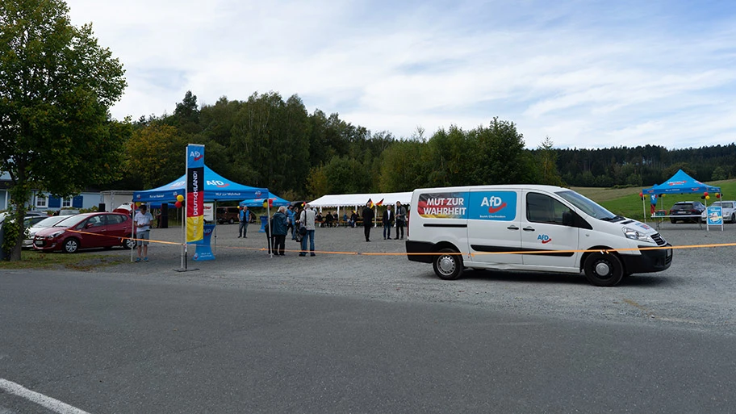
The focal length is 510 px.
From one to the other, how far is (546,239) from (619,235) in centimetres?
131

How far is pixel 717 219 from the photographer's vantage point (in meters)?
25.6

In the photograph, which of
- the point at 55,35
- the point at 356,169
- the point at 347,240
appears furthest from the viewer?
the point at 356,169

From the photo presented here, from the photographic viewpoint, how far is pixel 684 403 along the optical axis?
3787 millimetres

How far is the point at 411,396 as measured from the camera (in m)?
4.01

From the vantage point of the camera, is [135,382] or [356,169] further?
[356,169]

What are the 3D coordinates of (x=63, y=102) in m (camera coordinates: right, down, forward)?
(-9.20, -3.14, 15.36)

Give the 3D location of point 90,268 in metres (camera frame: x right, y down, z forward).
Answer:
(-8.09, 1.79, 14.86)

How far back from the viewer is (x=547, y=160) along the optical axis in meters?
54.7

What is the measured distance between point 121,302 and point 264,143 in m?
60.3

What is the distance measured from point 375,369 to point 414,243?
7166mm

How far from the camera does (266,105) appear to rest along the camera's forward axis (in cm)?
6650

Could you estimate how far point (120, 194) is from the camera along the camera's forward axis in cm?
4744

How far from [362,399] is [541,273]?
352 inches

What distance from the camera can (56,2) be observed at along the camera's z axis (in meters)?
15.8

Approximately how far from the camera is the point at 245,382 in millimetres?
4344

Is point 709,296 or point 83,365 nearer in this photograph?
point 83,365

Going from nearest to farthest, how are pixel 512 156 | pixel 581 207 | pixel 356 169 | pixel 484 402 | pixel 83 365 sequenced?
pixel 484 402 < pixel 83 365 < pixel 581 207 < pixel 512 156 < pixel 356 169

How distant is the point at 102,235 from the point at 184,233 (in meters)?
8.17

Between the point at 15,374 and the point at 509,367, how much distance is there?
448 centimetres

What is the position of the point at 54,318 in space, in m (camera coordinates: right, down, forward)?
(-4.27, 1.52, 6.93)

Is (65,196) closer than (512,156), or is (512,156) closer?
(65,196)

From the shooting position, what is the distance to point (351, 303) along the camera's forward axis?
26.6ft
